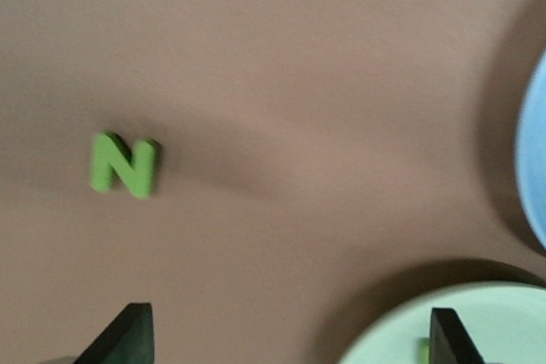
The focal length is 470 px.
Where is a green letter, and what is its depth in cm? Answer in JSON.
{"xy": [112, 159], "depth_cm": 24.1}
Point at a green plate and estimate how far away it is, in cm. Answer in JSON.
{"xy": [534, 329], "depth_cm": 29.1}
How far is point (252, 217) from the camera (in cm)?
26.4
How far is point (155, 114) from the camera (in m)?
0.242
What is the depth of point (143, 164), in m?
0.243
